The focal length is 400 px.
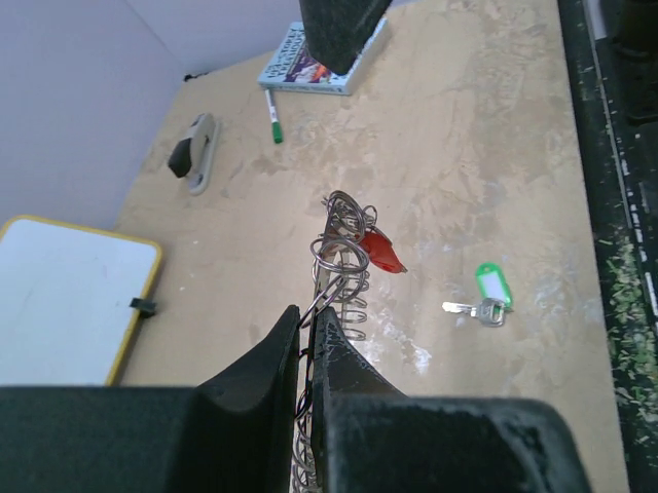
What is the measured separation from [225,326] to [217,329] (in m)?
0.012

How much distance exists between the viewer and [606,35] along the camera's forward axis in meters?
0.427

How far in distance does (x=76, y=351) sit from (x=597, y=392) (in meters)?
0.543

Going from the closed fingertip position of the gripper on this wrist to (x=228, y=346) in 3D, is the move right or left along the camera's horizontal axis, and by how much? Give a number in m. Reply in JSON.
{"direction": "left", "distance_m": 0.112}

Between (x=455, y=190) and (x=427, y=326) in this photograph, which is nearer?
(x=427, y=326)

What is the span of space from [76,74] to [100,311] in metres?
0.429

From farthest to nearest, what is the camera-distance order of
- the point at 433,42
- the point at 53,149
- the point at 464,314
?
the point at 53,149, the point at 433,42, the point at 464,314

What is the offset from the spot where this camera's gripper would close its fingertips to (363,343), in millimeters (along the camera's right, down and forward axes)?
(36, 65, 235)

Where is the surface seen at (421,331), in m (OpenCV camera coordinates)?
(0.079, 0.074, 0.365)

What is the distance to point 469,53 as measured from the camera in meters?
0.512

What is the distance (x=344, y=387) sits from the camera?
0.077 metres

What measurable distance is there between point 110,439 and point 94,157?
78.6cm

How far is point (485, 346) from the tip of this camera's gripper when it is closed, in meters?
0.237

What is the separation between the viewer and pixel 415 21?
1.952 feet

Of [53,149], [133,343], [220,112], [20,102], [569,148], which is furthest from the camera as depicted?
[220,112]

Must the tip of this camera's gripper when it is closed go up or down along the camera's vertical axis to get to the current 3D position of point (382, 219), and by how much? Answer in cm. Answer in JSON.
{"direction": "up", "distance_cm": 5.9}

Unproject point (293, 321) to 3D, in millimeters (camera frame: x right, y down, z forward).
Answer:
(-13, 22, 123)

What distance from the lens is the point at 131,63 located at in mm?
761

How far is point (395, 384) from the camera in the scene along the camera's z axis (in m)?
0.353

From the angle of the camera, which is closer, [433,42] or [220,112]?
[433,42]

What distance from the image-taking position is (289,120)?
0.613m

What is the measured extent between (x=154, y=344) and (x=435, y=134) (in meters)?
0.435

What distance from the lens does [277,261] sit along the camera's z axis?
0.484 metres

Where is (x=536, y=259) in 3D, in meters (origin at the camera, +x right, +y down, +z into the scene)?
(0.178, 0.008, 0.351)

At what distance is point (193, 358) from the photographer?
46.8cm

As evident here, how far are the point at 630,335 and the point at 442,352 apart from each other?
143 millimetres

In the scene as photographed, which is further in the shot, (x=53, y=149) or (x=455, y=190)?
(x=53, y=149)
